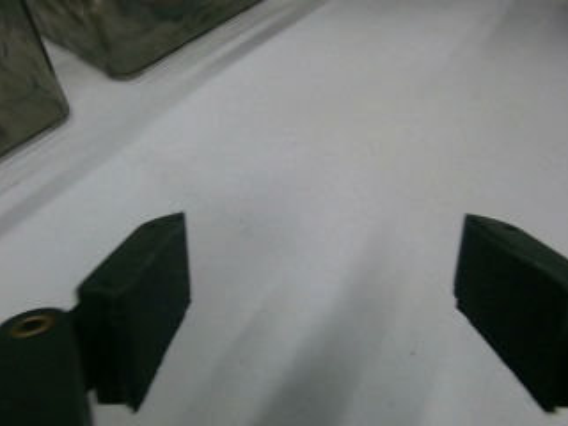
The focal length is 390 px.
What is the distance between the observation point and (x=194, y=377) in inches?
4.86

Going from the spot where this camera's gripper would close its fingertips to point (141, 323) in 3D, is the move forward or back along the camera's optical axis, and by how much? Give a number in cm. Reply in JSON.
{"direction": "back", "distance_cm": 4.4}

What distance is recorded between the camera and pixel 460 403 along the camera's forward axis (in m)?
0.13

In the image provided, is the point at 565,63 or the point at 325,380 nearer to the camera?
the point at 325,380

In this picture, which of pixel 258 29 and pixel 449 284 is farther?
pixel 258 29

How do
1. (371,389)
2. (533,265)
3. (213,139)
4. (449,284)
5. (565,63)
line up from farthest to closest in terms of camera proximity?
1. (565,63)
2. (213,139)
3. (449,284)
4. (371,389)
5. (533,265)

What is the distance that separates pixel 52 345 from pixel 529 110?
0.851ft

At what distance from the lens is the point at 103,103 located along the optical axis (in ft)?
0.62

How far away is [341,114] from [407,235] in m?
0.08

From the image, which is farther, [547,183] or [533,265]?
[547,183]

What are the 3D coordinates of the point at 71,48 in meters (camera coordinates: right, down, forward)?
(-0.113, -0.088, 0.206)

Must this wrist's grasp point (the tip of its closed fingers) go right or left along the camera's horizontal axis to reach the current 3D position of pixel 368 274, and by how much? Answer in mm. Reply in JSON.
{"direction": "right", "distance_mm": 22}

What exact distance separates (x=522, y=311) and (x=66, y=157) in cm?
17.6

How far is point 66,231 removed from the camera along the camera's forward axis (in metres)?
0.15

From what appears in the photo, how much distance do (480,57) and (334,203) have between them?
169 millimetres

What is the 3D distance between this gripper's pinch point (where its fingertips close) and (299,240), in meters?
0.04

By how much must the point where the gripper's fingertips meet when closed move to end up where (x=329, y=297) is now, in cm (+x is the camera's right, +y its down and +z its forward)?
(0.6, 2.4, 3.1)

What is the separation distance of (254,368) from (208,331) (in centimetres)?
2.0

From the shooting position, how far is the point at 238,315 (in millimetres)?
137

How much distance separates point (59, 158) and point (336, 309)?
13.4cm

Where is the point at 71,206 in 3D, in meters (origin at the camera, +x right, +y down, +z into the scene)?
(-0.085, -0.003, 0.155)

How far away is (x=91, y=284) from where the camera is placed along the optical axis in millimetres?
66

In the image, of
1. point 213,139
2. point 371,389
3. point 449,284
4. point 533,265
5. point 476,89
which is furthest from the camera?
point 476,89

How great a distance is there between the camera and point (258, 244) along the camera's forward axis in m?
0.15

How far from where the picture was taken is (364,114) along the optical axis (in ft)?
0.68

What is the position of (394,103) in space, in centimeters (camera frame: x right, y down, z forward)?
(6.2, -6.1, 21.5)

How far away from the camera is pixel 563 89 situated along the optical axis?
242 mm
